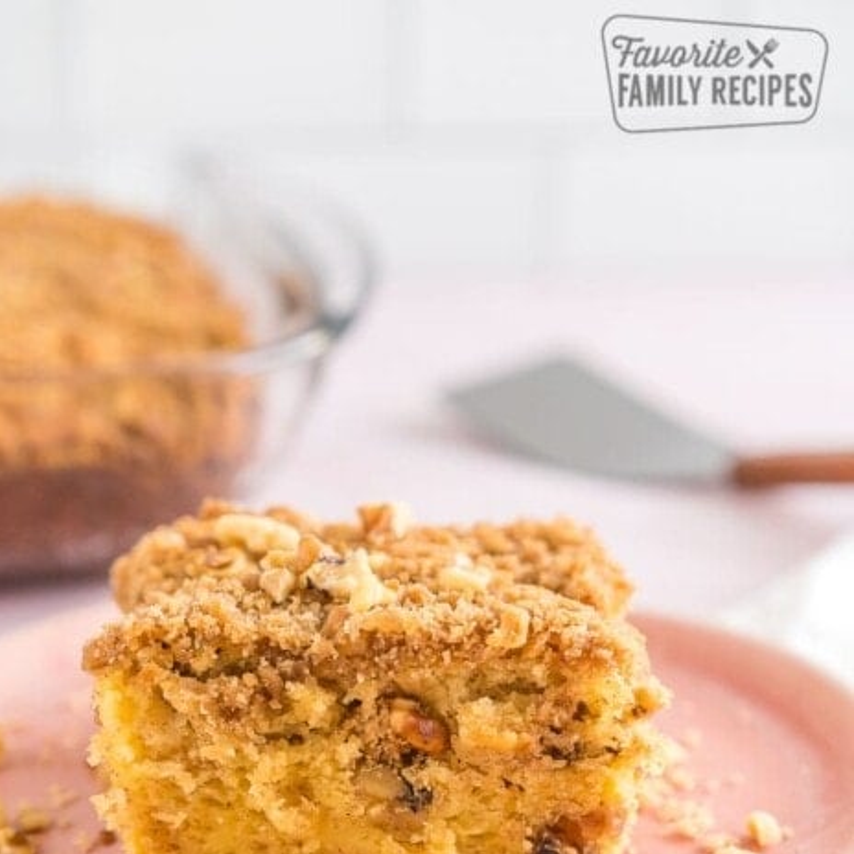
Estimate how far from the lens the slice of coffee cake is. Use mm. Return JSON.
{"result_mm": 409}
